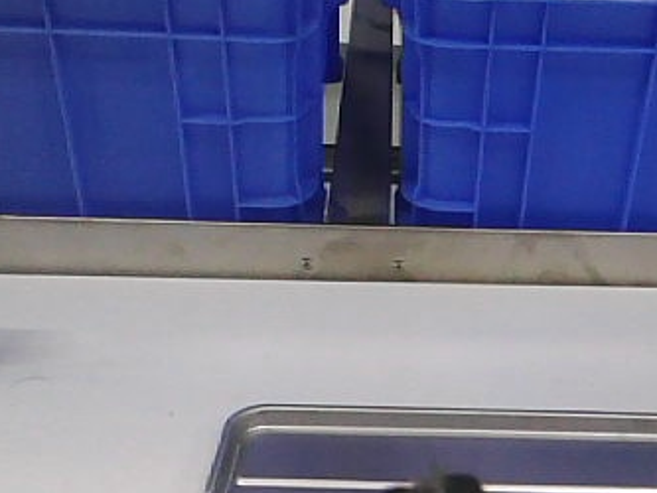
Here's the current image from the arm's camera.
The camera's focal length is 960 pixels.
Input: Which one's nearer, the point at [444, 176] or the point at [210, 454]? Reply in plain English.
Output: The point at [210, 454], by the look of it.
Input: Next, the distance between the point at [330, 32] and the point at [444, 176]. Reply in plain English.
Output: Roughly 114 millimeters in a straight line.
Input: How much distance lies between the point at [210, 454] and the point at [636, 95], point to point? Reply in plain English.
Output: Somewhere around 289 millimeters.
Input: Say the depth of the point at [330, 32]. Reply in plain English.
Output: Roughly 587 millimeters from the viewpoint.
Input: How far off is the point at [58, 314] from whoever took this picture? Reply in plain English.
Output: Looks like 565 millimeters.
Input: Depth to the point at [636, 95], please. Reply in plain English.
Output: About 511 millimeters.
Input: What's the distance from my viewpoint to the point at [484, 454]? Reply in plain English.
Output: Close to 427 millimeters.
